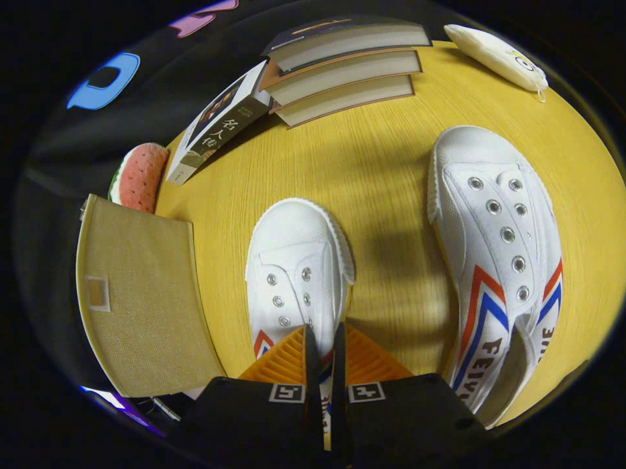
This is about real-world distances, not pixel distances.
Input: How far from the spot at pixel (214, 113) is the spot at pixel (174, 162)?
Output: ~6 in
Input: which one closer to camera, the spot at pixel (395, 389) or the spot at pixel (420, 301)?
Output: the spot at pixel (395, 389)
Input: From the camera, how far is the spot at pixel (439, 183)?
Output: ~4 in
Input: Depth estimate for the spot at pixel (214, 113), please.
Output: ~11 in
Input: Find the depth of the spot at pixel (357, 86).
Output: ~7 in
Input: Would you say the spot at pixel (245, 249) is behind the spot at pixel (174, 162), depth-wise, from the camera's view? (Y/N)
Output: N
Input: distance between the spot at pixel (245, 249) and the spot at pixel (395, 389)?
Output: ~9 in
